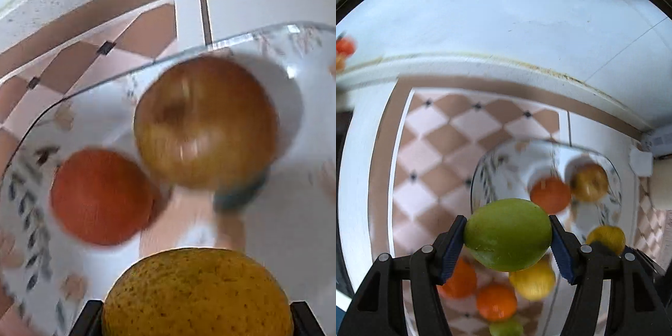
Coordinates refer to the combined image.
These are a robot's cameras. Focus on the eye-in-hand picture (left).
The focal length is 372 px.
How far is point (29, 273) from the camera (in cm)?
23.4
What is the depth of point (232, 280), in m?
0.090
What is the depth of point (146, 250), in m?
0.210
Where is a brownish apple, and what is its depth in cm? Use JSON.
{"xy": [207, 120], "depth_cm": 14.4}
